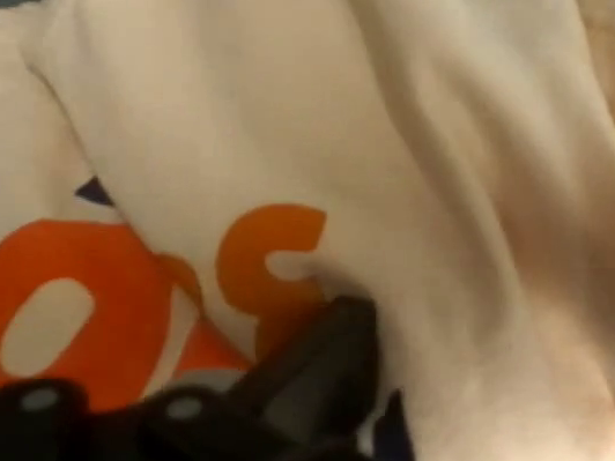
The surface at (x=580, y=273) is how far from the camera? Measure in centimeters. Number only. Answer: 14.1
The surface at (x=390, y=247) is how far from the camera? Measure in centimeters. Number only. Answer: 14.3
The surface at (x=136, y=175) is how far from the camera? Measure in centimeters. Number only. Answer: 15.9
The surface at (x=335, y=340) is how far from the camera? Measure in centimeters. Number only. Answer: 13.1
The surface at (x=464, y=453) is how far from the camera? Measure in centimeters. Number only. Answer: 13.7
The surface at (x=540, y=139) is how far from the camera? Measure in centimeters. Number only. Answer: 13.9
